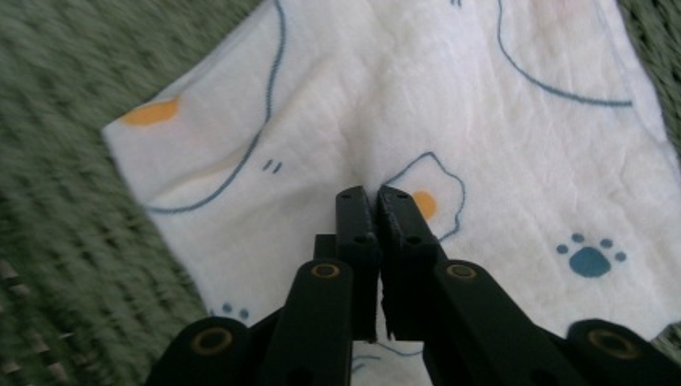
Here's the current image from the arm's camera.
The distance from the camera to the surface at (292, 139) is 97 mm.
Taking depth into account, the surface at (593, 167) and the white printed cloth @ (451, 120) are 45 mm apart.
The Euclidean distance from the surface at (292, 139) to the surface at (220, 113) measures 26 mm.
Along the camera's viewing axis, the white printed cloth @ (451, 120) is 108 mm out.
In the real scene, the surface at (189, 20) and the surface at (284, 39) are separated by 34 mm, point to point.
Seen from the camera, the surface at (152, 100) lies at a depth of 118 mm.
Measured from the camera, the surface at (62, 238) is 123 mm away.
